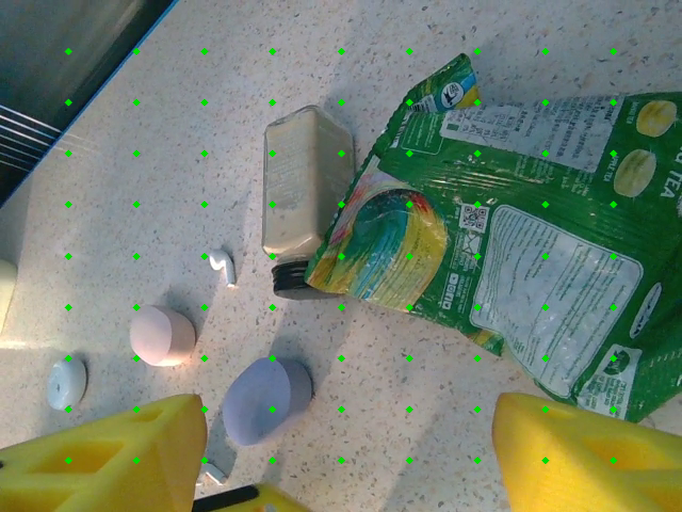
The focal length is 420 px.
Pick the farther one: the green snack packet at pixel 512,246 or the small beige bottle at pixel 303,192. The small beige bottle.
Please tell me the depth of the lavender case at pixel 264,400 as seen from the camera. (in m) 0.24 m.
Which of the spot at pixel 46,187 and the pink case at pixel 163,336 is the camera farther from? The spot at pixel 46,187.
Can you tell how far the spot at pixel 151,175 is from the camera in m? 0.41 m.
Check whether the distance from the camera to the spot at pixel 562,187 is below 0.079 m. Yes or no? No.
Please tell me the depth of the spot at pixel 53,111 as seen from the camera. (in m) 0.58 m.
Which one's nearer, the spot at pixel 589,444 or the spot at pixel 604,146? The spot at pixel 589,444.
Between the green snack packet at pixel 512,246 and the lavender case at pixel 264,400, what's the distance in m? 0.16 m.
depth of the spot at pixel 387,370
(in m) 0.22 m.
